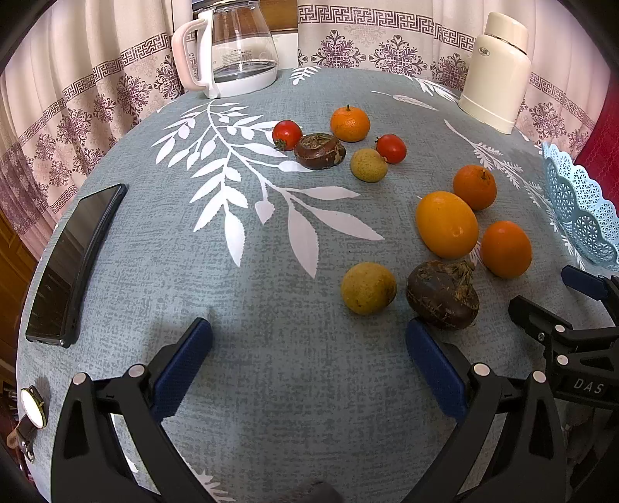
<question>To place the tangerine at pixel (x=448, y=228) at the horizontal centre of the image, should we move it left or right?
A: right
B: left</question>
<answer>B: left</answer>
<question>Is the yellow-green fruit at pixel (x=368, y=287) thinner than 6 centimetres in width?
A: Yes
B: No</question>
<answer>A: Yes</answer>
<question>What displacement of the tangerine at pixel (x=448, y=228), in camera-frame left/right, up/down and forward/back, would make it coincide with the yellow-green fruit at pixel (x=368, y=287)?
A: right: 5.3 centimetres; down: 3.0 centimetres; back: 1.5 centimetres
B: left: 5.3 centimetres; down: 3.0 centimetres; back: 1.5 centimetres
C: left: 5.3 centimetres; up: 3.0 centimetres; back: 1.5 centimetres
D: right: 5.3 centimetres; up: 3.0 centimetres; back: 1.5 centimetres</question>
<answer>B: left: 5.3 centimetres; down: 3.0 centimetres; back: 1.5 centimetres</answer>
